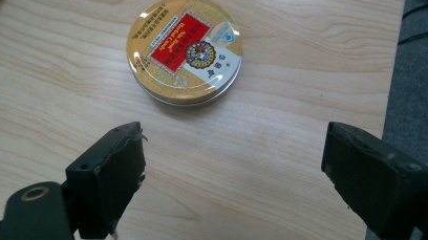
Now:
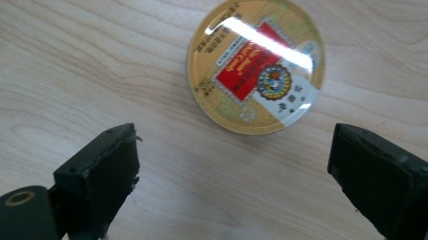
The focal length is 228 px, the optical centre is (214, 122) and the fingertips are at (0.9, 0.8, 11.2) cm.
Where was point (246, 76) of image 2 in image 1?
[176, 52]
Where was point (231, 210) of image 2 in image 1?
[187, 199]
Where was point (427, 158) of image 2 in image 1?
[377, 125]
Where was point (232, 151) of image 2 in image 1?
[181, 134]
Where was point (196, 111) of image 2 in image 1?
[145, 101]
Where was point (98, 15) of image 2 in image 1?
[63, 35]
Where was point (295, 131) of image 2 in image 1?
[238, 110]
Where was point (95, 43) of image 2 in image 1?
[61, 55]
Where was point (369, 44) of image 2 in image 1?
[287, 34]
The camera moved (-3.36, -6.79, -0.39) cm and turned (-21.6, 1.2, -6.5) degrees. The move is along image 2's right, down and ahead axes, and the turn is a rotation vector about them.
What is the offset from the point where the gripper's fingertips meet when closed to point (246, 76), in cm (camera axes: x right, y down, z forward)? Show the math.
Same point in image 1: (176, 52)
Lens distortion: small
Without the rotation = (176, 52) rotated by (21.6, -1.2, 6.5) degrees = (177, -66)
Disparity in y = -66 - 76 = -142 px
Pixels from centre = -66 - 122 = -188 px
Depth = (focal length * move down - pixels from centre * move ahead) / disparity = (228 * (-6.79) - (-188) * (-0.39)) / (-142) = (-1548.12 - 73.32) / (-142) = -1621.44 / (-142) = 11.4 cm
Right of the camera = (x - centre x) * depth / focal length = (246 - 214) * 11.4 / 228 = 1.6 cm
Down from the camera = (y - centre y) * depth / focal length = (76 - 122) * 11.4 / 228 = -2.3 cm
From the fingertips = (right, down, depth) - fingertips = (1.6, -2.3, 11.4) - (0.9, 0.8, 11.2) = (0.7, -3.1, 0.2) cm
If I closed now, would that point be between the fingertips? no
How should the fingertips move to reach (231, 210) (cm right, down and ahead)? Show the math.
Same point in image 1: (187, 199)
Lens distortion: small
Without the rotation = (187, 199) rotated by (21.6, -1.2, 6.5) degrees = (180, 107)
Disparity in y = 107 - 210 = -103 px
Pixels from centre = 107 - 122 = -15 px
Depth = (focal length * move down - pixels from centre * move ahead) / disparity = (228 * (-6.79) - (-15) * (-0.39)) / (-103) = (-1548.12 - 5.85) / (-103) = -1553.97 / (-103) = 15.1 cm
Right of the camera = (x - centre x) * depth / focal length = (231 - 214) * 15.1 / 228 = 1.1 cm
Down from the camera = (y - centre y) * depth / focal length = (210 - 122) * 15.1 / 228 = 5.8 cm
From the fingertips = (right, down, depth) - fingertips = (1.1, 5.8, 15.1) - (0.9, 0.8, 11.2) = (0.2, 5.0, 3.9) cm
If I closed now, would that point be between the fingertips? no
